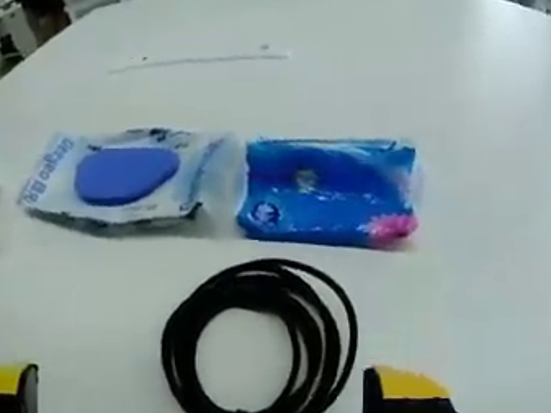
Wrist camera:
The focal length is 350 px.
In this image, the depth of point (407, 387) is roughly 0.090 m.
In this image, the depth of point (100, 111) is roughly 0.406 m.
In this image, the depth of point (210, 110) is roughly 0.371 m.
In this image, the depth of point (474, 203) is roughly 0.257 m.
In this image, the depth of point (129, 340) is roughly 0.198 m.
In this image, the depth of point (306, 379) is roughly 0.173 m.
